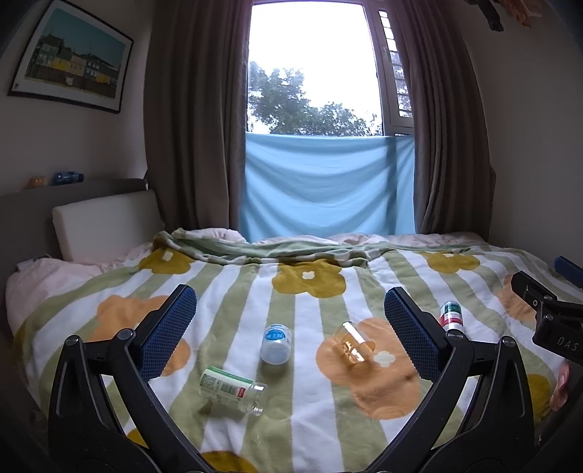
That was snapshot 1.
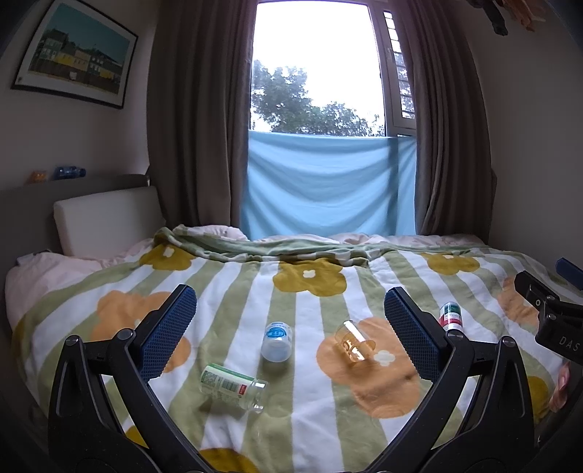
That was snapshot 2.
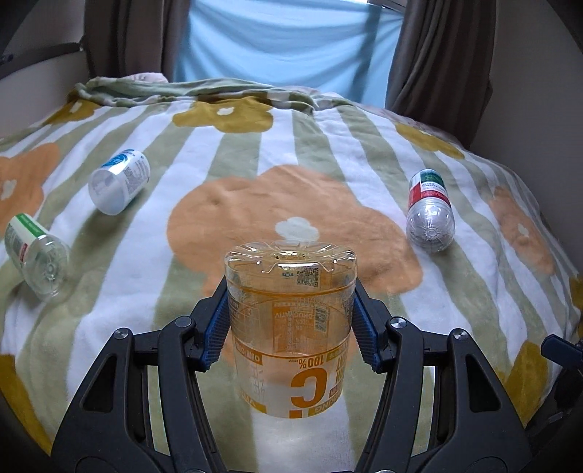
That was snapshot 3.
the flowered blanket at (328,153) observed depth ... 405 mm
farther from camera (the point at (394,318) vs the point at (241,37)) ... The point at (241,37)
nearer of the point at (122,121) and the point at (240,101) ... The point at (122,121)
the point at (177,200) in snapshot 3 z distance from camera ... 248 mm
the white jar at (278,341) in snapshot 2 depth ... 388 mm
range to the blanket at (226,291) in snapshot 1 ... 644 mm
